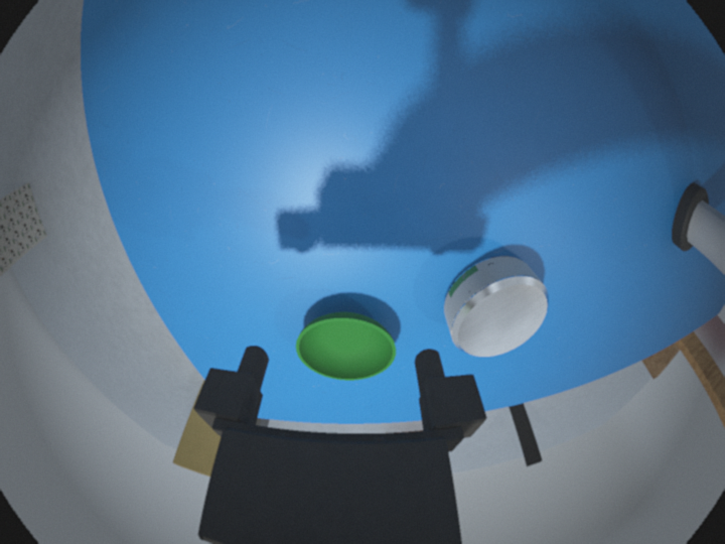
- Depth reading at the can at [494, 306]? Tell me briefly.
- I'd estimate 17 cm.
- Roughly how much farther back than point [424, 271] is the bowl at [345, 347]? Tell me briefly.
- By about 4 cm.
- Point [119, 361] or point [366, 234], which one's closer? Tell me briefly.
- Point [366, 234] is closer to the camera.
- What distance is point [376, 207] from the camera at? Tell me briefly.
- The camera is 16 cm from point [376, 207].
